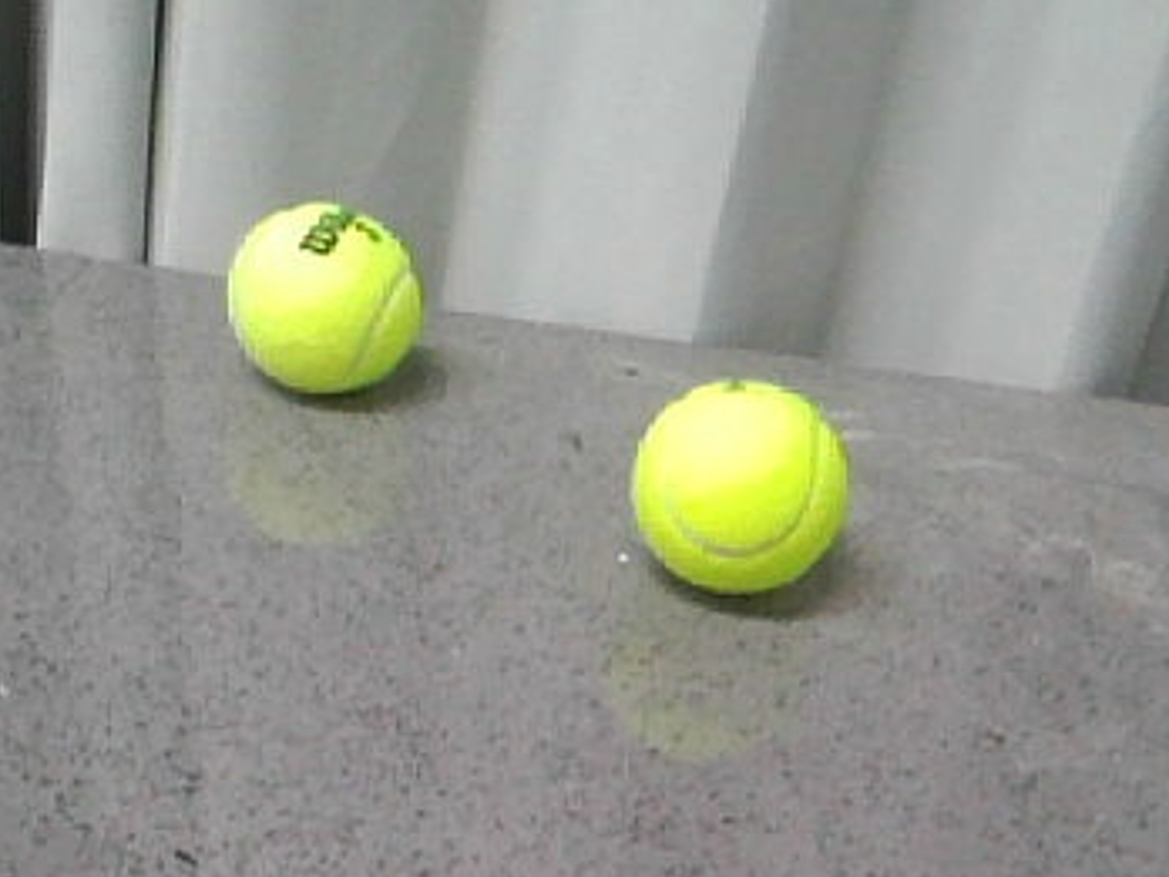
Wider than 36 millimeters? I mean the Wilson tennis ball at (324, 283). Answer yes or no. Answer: Yes
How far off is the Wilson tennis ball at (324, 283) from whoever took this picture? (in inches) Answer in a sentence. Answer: From the viewpoint of this photo, the Wilson tennis ball at (324, 283) is 22.5 inches away.
